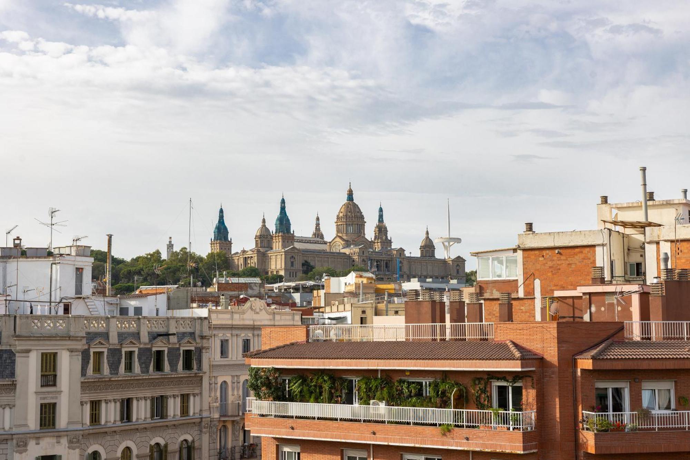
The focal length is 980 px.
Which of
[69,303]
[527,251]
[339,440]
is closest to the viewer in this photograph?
[339,440]

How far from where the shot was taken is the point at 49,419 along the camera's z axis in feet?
158

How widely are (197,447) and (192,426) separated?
132 cm

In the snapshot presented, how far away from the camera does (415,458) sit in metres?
30.6

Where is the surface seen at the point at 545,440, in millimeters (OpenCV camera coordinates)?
(5790, 6094, 28297)

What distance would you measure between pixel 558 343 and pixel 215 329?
3771 cm

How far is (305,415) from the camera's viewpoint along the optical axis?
1284 inches

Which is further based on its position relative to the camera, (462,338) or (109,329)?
(109,329)

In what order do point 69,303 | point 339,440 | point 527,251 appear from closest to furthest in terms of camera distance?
point 339,440 < point 527,251 < point 69,303

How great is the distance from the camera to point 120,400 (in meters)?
52.3

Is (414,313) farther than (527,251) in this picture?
No

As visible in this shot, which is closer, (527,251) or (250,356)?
(250,356)

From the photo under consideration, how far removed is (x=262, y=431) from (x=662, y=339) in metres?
13.5

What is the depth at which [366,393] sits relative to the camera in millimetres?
31688

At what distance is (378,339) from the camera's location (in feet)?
114

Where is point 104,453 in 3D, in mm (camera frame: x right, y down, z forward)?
(-12546, 11673, 51031)

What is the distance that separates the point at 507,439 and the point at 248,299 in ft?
159

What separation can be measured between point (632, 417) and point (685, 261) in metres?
14.8

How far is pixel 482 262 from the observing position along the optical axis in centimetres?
5006

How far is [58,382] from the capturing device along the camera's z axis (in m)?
48.7

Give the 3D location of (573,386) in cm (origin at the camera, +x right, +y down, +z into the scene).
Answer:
(660, 451, 2825)

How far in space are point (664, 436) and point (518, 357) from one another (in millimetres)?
4760

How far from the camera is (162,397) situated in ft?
182
